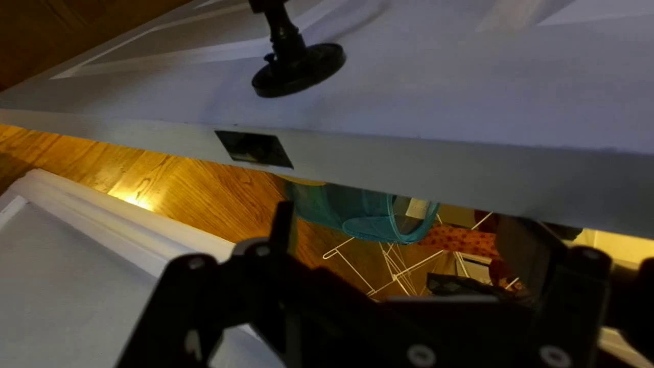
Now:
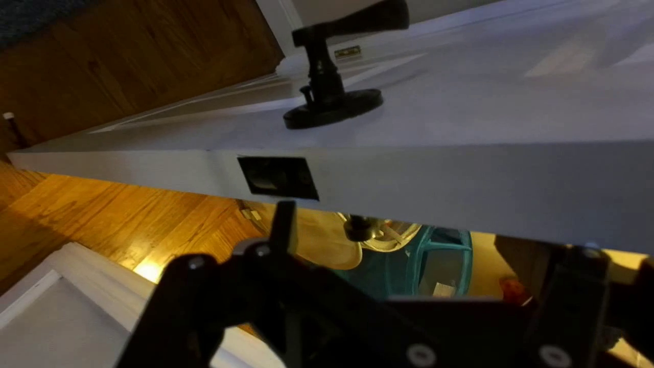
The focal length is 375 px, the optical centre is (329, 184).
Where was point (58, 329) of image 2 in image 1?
[32, 249]
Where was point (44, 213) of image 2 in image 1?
[0, 140]
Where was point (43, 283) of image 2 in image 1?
[11, 209]
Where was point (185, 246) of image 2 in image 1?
[157, 170]
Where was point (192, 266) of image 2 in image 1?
on the gripper
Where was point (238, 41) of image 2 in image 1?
out of view
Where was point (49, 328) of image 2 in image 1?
[22, 249]
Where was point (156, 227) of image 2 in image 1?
[124, 151]
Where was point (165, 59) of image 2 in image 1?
out of view
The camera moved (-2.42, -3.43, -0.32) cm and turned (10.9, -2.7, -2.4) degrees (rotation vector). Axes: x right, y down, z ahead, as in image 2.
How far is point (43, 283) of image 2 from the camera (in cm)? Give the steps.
Same point in image 1: (11, 209)
Lens distortion: small
Without the rotation = (11, 209) rotated by (-10.9, 2.7, 2.4) degrees = (30, 267)
Disparity in y = 267 - 283 = -16 px
Pixels from centre = 267 - 184 = 83 px
Depth = (focal length × move down - pixels from centre × move ahead) / disparity = (375 × (-3.43) - 83 × (-0.32)) / (-16) = (-1286.25 - (-26.56)) / (-16) = -1259.69 / (-16) = 78.7 cm
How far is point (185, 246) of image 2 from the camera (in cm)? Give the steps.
Same point in image 1: (157, 170)
Lens distortion: small
Without the rotation = (157, 170) rotated by (-10.9, 2.7, 2.4) degrees = (176, 235)
Disparity in y = 235 - 246 = -11 px
Pixels from centre = 235 - 184 = 51 px
Depth = (focal length × move down - pixels from centre × move ahead) / disparity = (375 × (-3.43) - 51 × (-0.32)) / (-11) = (-1286.25 - (-16.32)) / (-11) = -1269.93 / (-11) = 115.4 cm
